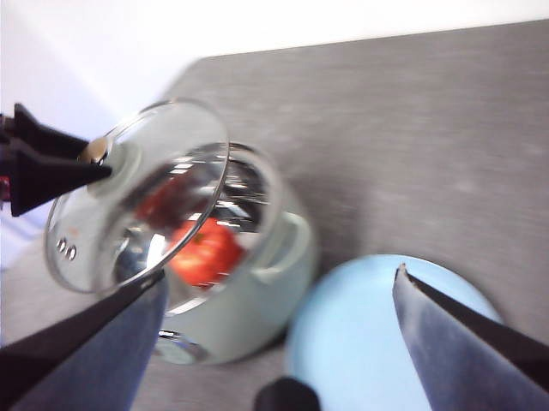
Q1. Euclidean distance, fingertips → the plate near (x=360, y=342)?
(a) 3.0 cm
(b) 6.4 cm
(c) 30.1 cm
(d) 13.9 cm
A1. c

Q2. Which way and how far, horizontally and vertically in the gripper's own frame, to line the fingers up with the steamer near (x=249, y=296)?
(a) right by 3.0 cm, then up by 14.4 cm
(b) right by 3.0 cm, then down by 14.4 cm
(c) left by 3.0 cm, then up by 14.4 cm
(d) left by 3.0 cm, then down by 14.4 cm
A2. d

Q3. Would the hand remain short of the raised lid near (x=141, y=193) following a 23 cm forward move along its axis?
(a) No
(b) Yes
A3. b

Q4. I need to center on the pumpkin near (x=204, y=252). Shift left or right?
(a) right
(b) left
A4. b

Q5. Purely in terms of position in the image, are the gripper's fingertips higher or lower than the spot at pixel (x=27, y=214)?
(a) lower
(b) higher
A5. a

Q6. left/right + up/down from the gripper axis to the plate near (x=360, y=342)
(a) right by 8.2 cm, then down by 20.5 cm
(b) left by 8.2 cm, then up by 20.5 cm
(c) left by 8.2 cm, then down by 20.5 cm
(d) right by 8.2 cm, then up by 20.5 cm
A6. a

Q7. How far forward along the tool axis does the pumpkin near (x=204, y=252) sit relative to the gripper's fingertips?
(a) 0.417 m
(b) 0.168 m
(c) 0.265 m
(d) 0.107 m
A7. c

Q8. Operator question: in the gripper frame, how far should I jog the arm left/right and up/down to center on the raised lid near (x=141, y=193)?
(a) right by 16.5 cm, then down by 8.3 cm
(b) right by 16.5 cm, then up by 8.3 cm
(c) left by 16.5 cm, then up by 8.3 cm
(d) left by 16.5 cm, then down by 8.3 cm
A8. d

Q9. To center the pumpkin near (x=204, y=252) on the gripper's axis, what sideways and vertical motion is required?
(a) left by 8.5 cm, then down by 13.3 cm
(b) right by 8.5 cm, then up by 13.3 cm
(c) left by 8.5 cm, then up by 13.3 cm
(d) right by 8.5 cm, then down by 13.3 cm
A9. a

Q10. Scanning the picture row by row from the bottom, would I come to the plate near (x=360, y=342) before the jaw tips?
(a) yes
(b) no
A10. a

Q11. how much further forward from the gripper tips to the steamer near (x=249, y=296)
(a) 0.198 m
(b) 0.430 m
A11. a

